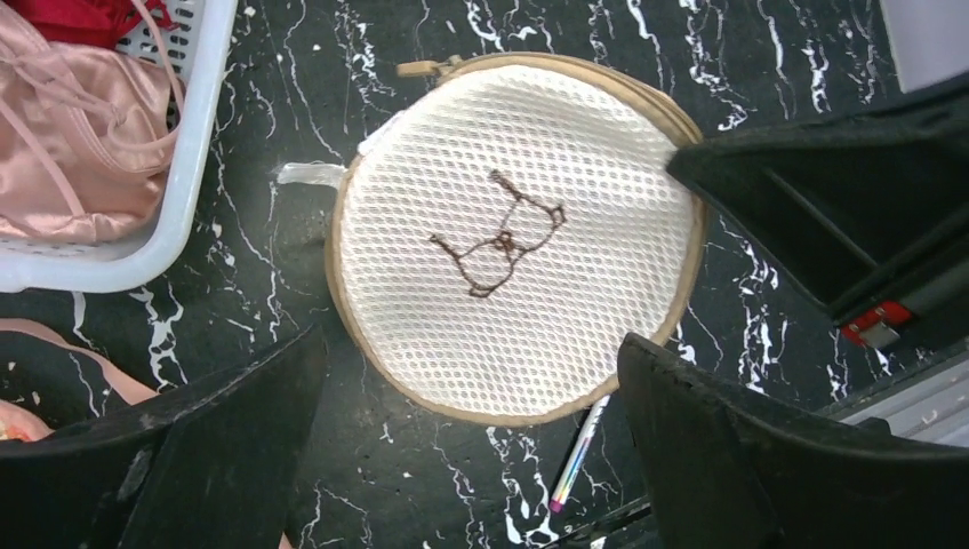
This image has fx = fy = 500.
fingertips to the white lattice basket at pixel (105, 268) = 18.4 centimeters
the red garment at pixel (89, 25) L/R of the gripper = Left
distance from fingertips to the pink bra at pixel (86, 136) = 25.3 centimeters
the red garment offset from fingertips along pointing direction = 21.6 centimeters
